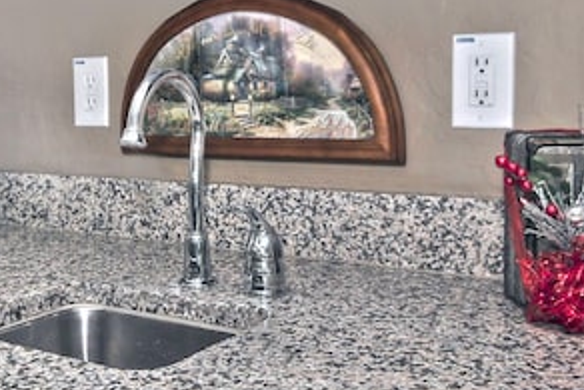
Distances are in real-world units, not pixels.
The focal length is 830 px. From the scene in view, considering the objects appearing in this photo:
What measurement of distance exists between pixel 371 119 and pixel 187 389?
56 centimetres

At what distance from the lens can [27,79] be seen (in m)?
1.47

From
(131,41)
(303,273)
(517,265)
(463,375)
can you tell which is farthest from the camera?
(131,41)

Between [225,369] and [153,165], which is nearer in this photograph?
[225,369]

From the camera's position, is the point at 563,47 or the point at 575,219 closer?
the point at 575,219

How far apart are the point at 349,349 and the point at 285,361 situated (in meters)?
0.07

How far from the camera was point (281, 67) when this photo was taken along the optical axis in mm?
1197

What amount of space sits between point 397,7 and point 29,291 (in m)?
0.61

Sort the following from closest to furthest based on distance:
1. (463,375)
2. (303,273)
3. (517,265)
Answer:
(463,375) → (517,265) → (303,273)

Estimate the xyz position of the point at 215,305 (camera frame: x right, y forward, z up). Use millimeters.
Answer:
(-94, 1005, -131)

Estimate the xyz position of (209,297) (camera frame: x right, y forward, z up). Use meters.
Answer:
(-0.10, 1.02, -0.12)

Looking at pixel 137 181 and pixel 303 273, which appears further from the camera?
pixel 137 181

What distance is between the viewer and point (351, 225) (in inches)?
46.1

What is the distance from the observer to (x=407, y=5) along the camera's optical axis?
1122 mm

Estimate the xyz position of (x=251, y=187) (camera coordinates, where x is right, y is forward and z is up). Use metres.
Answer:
(-0.06, 1.24, 0.01)

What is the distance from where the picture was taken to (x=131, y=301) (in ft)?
3.47

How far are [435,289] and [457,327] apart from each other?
15 cm

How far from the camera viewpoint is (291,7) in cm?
118

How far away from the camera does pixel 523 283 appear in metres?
0.94

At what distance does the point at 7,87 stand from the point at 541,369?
1.10m

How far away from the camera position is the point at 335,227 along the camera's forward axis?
3.88 feet

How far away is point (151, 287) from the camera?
107 cm

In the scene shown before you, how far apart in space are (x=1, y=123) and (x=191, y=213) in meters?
0.63
